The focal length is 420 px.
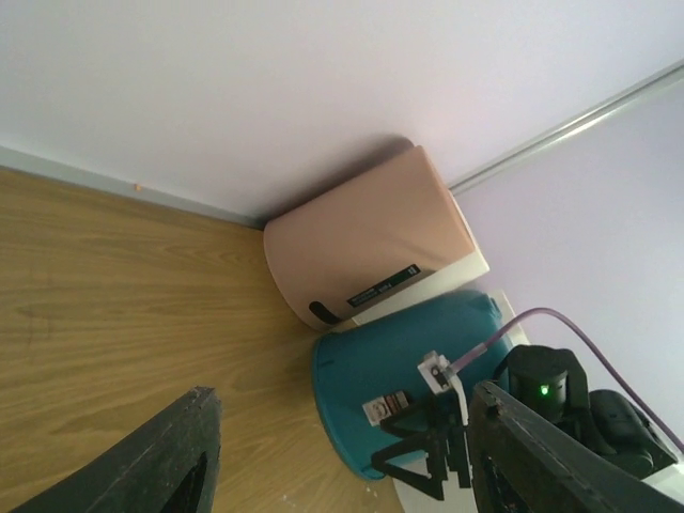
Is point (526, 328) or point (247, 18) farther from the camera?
point (526, 328)

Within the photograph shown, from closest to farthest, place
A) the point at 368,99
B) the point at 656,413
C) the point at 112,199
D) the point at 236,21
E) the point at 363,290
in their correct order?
the point at 236,21 < the point at 112,199 < the point at 368,99 < the point at 363,290 < the point at 656,413

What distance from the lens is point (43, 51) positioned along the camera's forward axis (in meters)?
0.298

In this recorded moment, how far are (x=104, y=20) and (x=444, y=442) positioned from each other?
0.462 m

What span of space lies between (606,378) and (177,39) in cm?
96.8

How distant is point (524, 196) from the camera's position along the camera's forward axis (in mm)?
951

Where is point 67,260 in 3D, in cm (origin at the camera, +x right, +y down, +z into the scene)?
(-23.4, -0.1, 35.7)

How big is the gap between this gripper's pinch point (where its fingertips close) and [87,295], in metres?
0.341

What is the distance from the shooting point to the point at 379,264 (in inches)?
24.16

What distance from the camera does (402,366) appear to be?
58.2 centimetres

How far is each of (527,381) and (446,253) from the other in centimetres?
23.6

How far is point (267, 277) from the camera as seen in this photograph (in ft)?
2.110

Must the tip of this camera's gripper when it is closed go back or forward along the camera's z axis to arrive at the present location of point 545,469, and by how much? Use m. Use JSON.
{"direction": "back", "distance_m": 0.035}

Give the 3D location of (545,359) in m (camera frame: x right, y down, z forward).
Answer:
(0.207, 0.099, 0.420)

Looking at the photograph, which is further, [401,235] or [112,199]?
[401,235]

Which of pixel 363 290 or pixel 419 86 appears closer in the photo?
pixel 419 86

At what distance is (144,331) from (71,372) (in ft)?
0.271

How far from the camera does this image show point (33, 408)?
283mm

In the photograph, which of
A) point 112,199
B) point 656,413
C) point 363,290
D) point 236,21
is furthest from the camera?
point 656,413

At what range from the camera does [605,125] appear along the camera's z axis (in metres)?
0.897

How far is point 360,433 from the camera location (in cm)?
58.9

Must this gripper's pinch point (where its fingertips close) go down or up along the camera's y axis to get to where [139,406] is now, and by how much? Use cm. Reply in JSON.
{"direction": "down", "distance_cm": 8.9}

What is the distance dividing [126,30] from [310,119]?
9.29 inches

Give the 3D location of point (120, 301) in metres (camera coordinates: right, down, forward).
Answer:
(-0.203, 0.038, 0.385)

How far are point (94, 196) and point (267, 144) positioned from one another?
206 mm

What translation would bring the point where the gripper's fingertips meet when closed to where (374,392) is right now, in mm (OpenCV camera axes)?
(47, 150, 489)

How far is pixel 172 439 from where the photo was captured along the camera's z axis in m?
0.072
